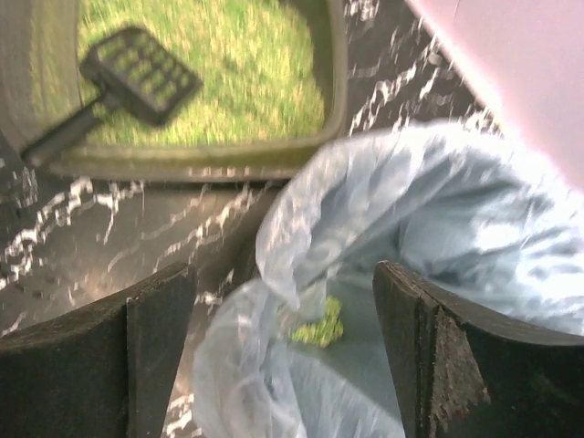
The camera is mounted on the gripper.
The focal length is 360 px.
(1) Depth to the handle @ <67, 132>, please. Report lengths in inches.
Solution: ~12.3 inches
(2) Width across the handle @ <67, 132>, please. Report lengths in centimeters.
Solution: ~2.1 centimeters
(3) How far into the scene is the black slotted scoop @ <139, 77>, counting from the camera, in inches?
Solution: ~14.1 inches
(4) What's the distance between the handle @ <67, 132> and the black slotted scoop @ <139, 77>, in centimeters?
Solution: ~9.2 centimeters
